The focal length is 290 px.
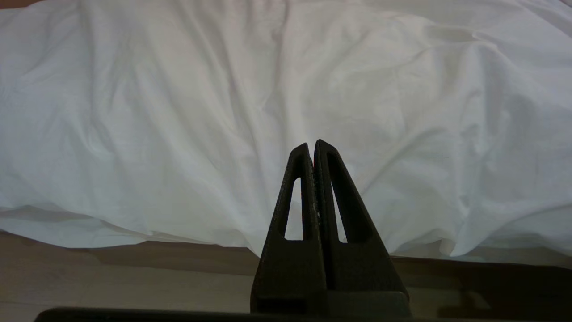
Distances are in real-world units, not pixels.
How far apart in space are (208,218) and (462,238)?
32.7 cm

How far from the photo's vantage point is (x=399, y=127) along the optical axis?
0.342m

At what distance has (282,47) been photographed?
1.402ft

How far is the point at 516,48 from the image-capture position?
409 mm

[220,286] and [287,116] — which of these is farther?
[220,286]

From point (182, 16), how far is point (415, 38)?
42.4 centimetres

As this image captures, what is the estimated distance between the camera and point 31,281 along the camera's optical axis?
0.862 metres

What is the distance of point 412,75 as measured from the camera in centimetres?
37.4

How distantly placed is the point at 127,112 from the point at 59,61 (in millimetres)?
195

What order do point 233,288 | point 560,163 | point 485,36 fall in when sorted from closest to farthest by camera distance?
point 560,163
point 485,36
point 233,288

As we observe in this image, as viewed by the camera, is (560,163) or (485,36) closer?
(560,163)

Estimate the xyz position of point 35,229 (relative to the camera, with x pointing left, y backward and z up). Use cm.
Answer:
(51.6, -59.5, -13.2)

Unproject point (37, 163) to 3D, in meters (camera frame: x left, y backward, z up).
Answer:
(0.352, -0.408, 0.002)

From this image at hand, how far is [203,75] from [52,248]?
2.997 feet

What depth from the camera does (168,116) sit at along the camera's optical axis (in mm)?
384

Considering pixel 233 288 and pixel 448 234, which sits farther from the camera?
pixel 233 288

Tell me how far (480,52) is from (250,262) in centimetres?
66.4

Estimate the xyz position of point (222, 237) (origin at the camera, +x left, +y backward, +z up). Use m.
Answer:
(0.086, -0.394, -0.098)

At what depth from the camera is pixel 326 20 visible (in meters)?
0.459

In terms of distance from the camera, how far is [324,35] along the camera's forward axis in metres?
0.441

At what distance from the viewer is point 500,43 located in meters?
0.414

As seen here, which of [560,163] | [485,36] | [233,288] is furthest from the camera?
[233,288]
